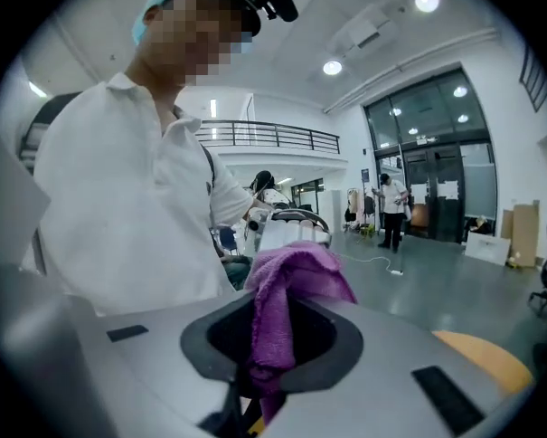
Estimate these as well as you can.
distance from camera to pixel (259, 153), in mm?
Approximately 3847mm.
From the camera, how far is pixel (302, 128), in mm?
Its depth is about 4415mm.
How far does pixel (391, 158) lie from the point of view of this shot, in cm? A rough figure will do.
The depth is 364cm.
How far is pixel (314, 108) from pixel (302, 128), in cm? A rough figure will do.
Approximately 140cm.
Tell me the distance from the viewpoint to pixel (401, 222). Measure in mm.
Around 2338mm.
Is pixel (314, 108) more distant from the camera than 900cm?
No
